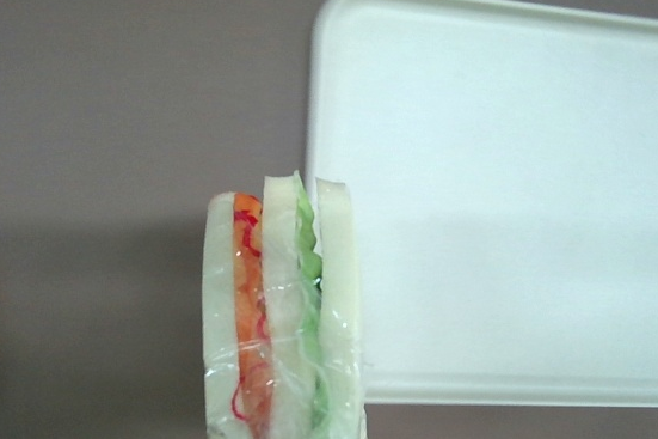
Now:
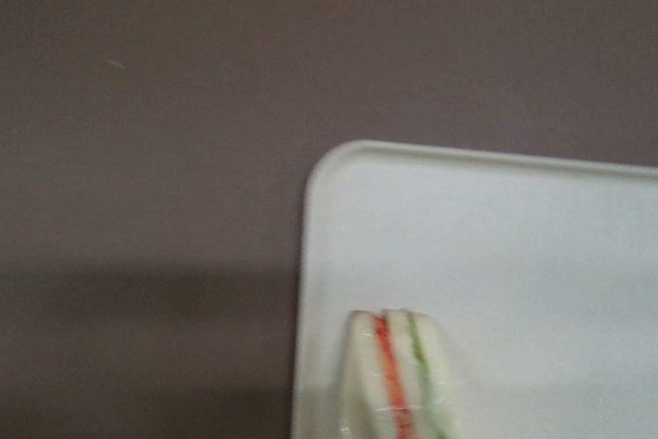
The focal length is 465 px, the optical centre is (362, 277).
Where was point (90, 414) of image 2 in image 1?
[113, 251]
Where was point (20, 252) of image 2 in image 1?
[37, 91]
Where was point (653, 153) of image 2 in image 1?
[647, 5]
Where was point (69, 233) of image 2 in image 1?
[84, 73]
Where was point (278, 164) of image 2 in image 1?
[286, 7]
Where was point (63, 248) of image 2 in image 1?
[79, 87]
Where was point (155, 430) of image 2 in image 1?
[175, 267]
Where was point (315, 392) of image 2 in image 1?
hidden
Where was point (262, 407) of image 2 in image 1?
hidden
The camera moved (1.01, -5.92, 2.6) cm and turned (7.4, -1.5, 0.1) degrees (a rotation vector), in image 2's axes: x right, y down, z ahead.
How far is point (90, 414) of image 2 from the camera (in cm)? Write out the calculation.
Same point in image 1: (113, 251)
Lens distortion: small
With the camera's turn undone = (113, 251) rotated by (-7.4, 1.5, -0.1) degrees = (128, 312)
Disparity in y = 312 − 414 = -102 px
Pixels from centre = 312 − 277 = 35 px
Depth = (focal length × move down − pixels from centre × move ahead) / disparity = (465 × (-5.92) − 35 × 2.6) / (-102) = (-2752.8 − 91) / (-102) = -2843.8 / (-102) = 27.9 cm
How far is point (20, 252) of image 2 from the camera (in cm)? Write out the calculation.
Same point in image 1: (37, 91)
Lens distortion: small
With the camera's turn undone = (37, 91) rotated by (-7.4, 1.5, -0.1) degrees = (67, 161)
Disparity in y = 161 − 252 = -91 px
Pixels from centre = 161 − 277 = -116 px
Depth = (focal length × move down − pixels from centre × move ahead) / disparity = (465 × (-5.92) − (-116) × 2.6) / (-91) = (-2752.8 − (-301.6)) / (-91) = -2451.2 / (-91) = 26.9 cm
